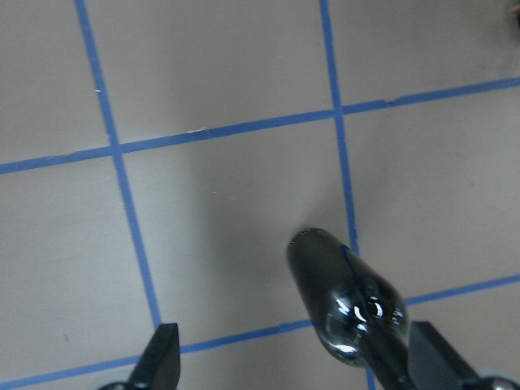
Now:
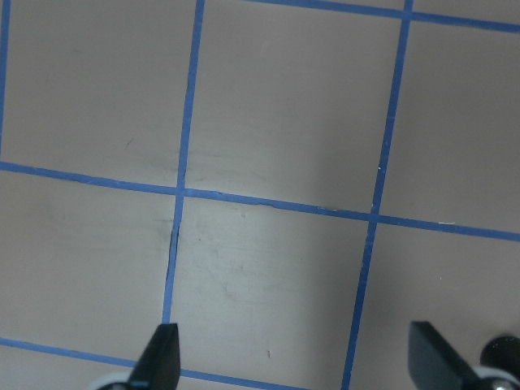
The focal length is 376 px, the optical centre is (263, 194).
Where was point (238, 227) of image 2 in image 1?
out of view
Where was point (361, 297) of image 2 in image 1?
[138, 242]
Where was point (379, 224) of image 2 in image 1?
[124, 155]
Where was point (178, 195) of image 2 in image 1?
out of view
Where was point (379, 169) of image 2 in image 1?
[97, 92]
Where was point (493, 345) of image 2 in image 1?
[291, 245]
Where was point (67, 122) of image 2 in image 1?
out of view
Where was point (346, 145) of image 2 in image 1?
[49, 76]
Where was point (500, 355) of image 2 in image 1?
[295, 251]
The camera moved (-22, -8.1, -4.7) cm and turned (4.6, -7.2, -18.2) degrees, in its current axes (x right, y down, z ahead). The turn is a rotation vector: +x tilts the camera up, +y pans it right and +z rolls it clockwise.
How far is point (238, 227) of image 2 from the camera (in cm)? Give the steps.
Same point in image 1: out of view, so can't triangulate
Depth by eye ≈ 46.7 cm
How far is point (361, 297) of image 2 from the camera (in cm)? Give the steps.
Same point in image 1: (138, 242)
Lens distortion: small
Without the rotation = (138, 242) rotated by (-4.6, 7.2, 18.2) degrees = (174, 237)
Parallax in x = 174 − 361 = -187 px
Pixels from centre = 174 − 263 = -89 px
Depth = (focal length × move right − pixels from centre × move ahead) ÷ parallax = (376 × (-22) − (-89) × (-4.7)) ÷ (-187) = (-8272 − 418.3) ÷ (-187) = -8690.3 ÷ (-187) = 46.5 cm
